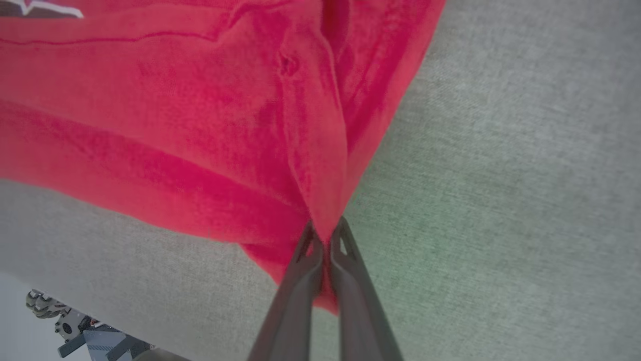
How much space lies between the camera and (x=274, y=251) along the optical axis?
0.386 feet

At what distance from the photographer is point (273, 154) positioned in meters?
0.110

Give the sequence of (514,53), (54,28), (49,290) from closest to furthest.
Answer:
(514,53) < (54,28) < (49,290)

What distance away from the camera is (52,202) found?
0.150m

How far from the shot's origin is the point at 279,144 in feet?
0.357

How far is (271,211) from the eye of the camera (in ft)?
0.382

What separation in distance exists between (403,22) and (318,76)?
0.036 meters

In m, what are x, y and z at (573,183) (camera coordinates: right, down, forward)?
(0.101, 0.002, 0.095)

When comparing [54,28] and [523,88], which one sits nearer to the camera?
[523,88]

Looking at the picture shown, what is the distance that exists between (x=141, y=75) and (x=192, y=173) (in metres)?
0.049

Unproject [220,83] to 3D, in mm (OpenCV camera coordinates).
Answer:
(-43, -41, 106)

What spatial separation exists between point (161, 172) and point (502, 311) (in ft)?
0.577

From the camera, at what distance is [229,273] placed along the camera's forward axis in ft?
0.448

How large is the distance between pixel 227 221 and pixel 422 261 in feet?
0.306

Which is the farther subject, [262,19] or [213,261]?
[213,261]

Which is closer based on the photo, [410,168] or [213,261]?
[410,168]

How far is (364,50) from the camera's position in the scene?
0.095m

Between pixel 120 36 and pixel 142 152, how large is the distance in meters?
0.053

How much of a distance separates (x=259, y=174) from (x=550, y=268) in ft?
0.443

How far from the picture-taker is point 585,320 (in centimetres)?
10.6

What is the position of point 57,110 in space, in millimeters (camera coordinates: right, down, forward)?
(-134, -35, 121)

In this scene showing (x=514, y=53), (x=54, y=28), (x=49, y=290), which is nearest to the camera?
(x=514, y=53)

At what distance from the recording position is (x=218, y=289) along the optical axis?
0.464 feet
